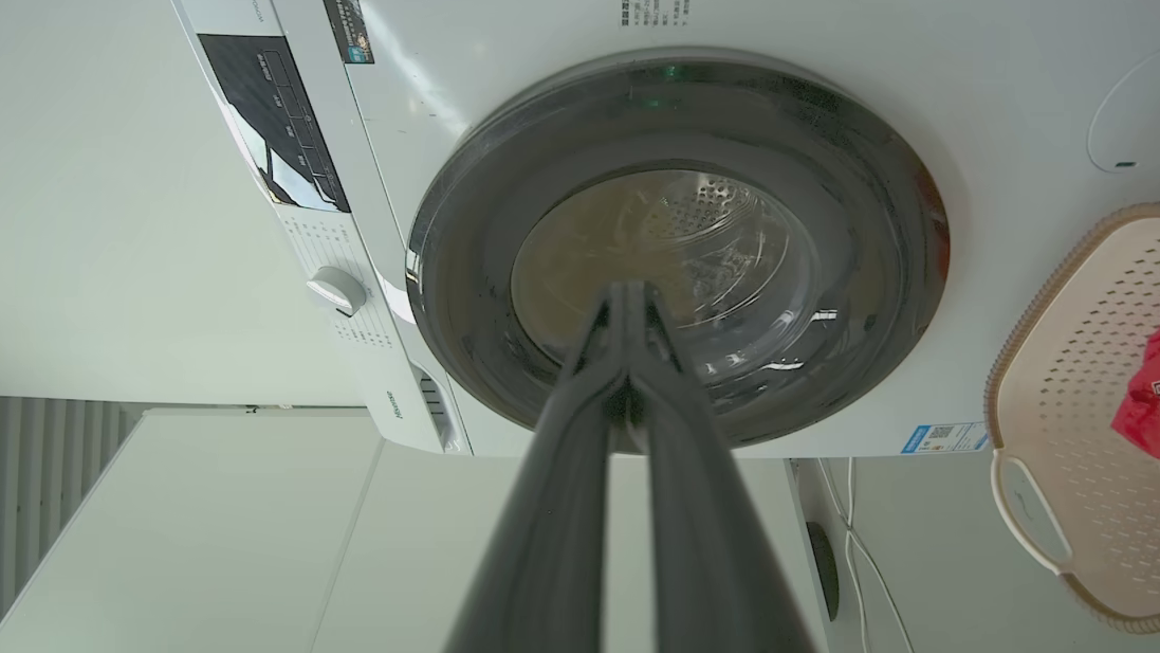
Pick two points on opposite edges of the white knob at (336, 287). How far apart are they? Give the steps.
Real size ≈ 5.2 cm
Edge pixels: (317, 272), (360, 307)
Size in pixels = √((360 - 317)² + (307 - 272)²) = 55 px
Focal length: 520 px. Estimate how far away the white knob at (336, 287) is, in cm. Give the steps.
Distance from the camera = focal length × real size / size in pixels = 520 × 5.2 / 55 = 49.2 cm
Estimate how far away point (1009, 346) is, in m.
0.501
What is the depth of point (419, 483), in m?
1.385
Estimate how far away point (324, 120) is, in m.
0.416
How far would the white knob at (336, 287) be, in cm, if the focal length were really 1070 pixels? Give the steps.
Distance from the camera = focal length × real size / size in pixels = 1070 × 5.2 / 55 = 101.2 cm
